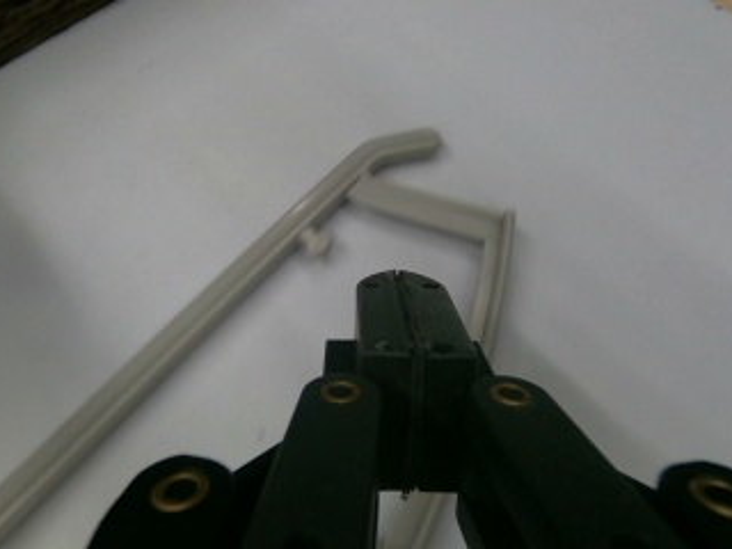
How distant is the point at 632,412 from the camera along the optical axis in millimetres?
149

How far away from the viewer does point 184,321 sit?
0.161 metres

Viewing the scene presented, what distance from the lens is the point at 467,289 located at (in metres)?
0.165

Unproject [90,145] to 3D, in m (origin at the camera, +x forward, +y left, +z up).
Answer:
(0.192, 0.109, 0.051)

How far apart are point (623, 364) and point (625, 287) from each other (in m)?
0.026

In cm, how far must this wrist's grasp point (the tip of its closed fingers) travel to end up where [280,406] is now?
6.0

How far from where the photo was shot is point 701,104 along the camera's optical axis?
0.637 feet

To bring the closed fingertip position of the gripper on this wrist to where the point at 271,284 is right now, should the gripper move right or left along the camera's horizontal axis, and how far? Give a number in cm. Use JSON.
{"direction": "left", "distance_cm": 3.7}

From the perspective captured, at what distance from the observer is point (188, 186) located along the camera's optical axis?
18.3 centimetres

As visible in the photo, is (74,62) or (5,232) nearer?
(5,232)

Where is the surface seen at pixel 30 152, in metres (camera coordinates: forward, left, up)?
(0.191, 0.133, 0.049)

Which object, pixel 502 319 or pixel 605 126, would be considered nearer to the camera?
pixel 502 319

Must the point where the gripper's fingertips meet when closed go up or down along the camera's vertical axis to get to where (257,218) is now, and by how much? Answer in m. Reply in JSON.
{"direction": "up", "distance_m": 0.027}

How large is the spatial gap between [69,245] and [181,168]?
4.9cm

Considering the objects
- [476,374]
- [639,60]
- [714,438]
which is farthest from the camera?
[639,60]

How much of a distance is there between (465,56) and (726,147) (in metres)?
0.103

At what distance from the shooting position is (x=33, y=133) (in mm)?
195

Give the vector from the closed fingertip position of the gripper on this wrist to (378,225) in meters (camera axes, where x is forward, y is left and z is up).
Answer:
(0.063, 0.000, 0.024)

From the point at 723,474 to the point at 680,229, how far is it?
139 mm

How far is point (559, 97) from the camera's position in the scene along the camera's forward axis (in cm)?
19.7

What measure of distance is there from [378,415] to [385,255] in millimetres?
109

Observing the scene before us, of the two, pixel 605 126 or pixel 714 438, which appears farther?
pixel 605 126

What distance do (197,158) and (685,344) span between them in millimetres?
179

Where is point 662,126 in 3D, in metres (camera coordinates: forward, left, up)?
(0.190, -0.111, 0.056)

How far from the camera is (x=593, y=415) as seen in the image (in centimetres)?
14.9

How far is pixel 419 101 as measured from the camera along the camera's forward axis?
7.78 inches

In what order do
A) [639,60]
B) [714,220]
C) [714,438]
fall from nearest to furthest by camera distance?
1. [714,438]
2. [714,220]
3. [639,60]
